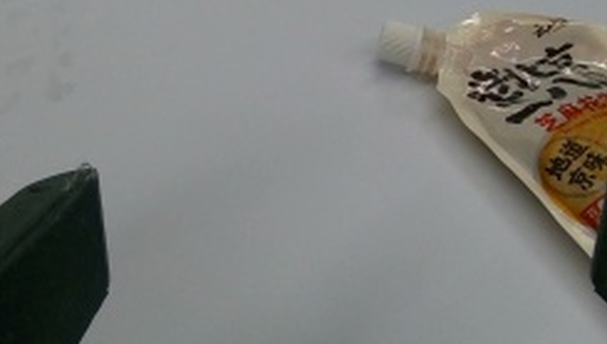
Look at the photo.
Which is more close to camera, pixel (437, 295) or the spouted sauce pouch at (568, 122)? pixel (437, 295)
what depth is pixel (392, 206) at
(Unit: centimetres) ~19.4 centimetres
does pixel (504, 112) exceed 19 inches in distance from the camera no
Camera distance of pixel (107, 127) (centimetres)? ~22.1 centimetres
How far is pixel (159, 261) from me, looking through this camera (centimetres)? ~18.1 centimetres
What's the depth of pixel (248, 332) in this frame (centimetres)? ~16.5 centimetres
